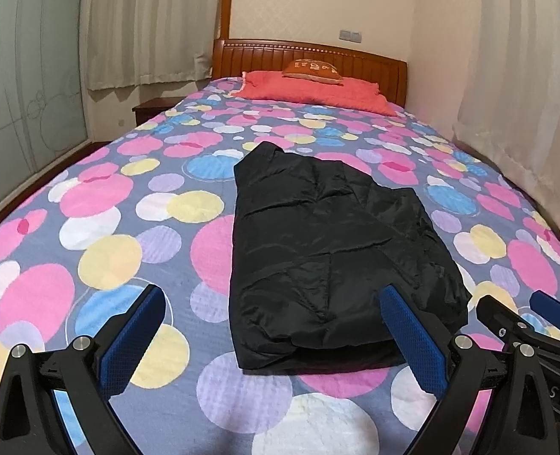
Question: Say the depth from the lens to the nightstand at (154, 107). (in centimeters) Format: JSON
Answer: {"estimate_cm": 154.8}

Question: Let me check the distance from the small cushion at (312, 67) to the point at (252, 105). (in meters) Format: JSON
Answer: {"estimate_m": 0.506}

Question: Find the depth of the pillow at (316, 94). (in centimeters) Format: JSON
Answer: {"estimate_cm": 133.5}

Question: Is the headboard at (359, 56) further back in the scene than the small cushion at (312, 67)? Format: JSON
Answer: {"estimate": true}

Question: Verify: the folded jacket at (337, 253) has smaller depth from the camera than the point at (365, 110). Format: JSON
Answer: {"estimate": true}

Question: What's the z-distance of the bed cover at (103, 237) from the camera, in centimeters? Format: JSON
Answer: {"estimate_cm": 34.5}

